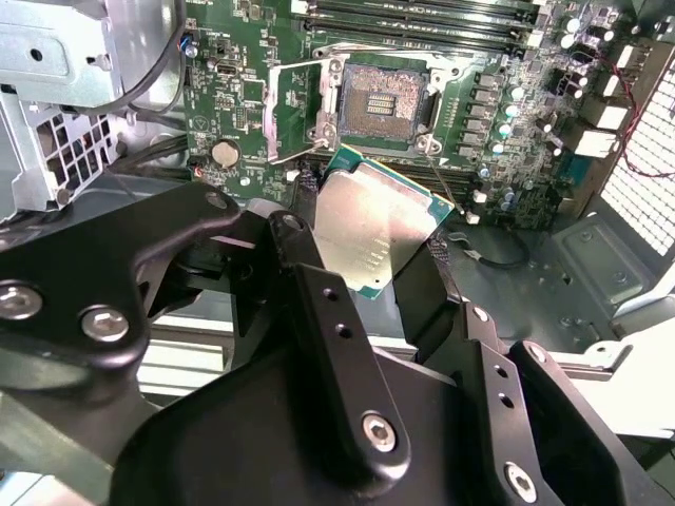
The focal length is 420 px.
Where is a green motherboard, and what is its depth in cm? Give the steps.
Position in the image: (462, 94)
Edges: (187, 114), (629, 114)
Span in pixels = 629 − 187 = 442 px
Physical span ≈ 30.7 cm
Depth = focal length × physical span ÷ span in pixels = 420 × 30.7 ÷ 442 = 29.2 cm
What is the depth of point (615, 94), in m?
0.277
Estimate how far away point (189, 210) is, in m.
0.097
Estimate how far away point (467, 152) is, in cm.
31.6
